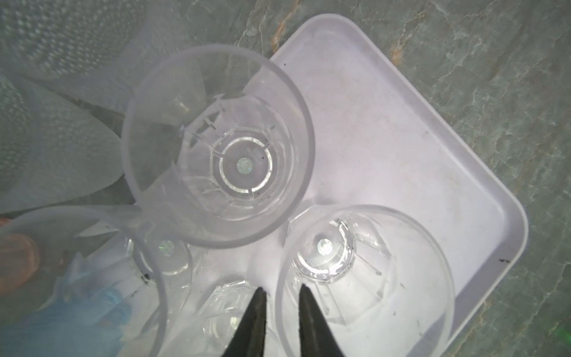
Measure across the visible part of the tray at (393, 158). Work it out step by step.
Physical size ≈ 27.1 cm
Edge pixels: (276, 52), (494, 286)
Size in the image = √((494 − 276)² + (286 − 52)²) = 320 px
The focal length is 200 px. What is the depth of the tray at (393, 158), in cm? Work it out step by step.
Distance = focal length × physical size ÷ size in the image = 200 × 27.1 ÷ 320 = 16.9 cm
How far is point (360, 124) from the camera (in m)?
0.18
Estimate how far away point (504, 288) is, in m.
0.19
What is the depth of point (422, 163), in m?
0.18
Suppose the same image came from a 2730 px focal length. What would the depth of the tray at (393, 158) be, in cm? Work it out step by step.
Distance = focal length × physical size ÷ size in the image = 2730 × 27.1 ÷ 320 = 231.2 cm
